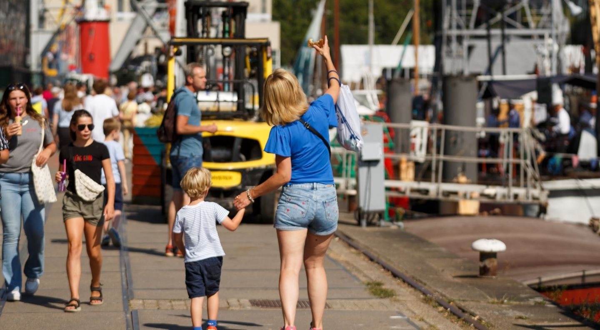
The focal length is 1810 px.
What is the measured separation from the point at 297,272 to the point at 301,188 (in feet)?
1.92

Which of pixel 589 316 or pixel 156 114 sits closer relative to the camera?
pixel 589 316

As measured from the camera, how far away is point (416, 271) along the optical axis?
748 inches

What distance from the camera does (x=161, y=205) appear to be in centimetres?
2904

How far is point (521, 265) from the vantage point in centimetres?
2318

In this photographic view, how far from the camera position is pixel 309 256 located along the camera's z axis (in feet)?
40.2

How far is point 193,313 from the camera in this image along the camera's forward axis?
1236 centimetres

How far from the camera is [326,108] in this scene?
12140 mm

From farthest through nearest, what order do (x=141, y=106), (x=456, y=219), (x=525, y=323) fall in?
1. (x=141, y=106)
2. (x=456, y=219)
3. (x=525, y=323)

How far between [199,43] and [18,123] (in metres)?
11.4

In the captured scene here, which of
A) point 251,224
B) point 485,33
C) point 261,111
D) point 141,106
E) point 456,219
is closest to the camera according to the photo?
point 261,111

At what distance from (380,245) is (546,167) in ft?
64.0

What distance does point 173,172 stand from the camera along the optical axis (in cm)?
1938

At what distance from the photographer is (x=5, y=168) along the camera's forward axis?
14.7m

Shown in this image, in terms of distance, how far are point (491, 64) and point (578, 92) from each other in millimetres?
12343

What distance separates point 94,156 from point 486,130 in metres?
17.5

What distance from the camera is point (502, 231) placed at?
28512mm

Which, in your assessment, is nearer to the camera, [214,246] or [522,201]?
[214,246]

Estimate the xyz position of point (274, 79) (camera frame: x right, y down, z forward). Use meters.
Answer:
(-0.17, -0.55, 11.69)

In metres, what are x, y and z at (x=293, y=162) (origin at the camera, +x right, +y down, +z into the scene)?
(-0.05, -0.02, 11.93)

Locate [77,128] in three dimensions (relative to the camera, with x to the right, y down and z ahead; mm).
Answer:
(-1786, -296, 14522)

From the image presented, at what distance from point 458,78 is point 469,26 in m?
36.2
